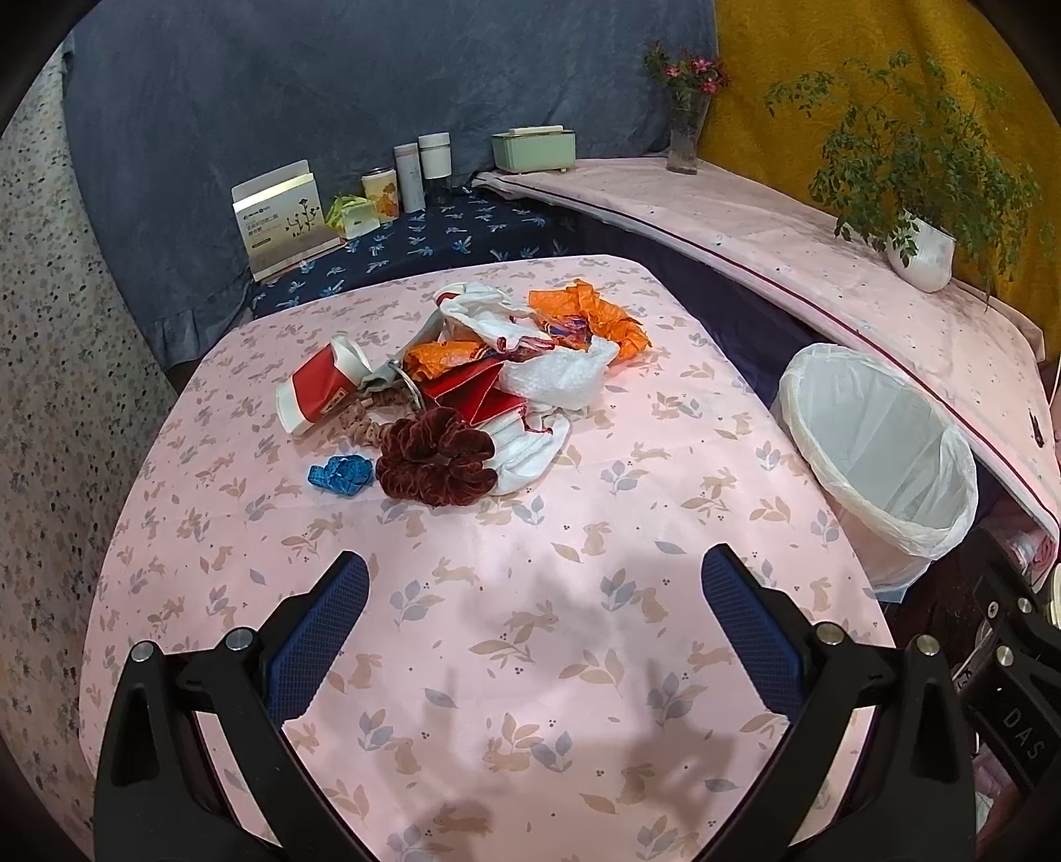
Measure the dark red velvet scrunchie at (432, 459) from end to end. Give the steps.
True span ≈ 6.4 cm
Edge pixels: (433, 408), (437, 506)
Span in the image = √((437 − 433)² + (506 − 408)²) = 98 px
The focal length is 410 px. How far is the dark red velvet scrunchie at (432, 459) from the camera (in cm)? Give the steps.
Distance from the camera = focal length × true span / span in the image = 410 × 6.4 / 98 = 26.8 cm
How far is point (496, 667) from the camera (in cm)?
19.7
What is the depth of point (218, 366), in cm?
44.8
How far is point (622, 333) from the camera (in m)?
0.37
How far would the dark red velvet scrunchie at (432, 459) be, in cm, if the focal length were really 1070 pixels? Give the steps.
Distance from the camera = focal length × true span / span in the image = 1070 × 6.4 / 98 = 69.9 cm
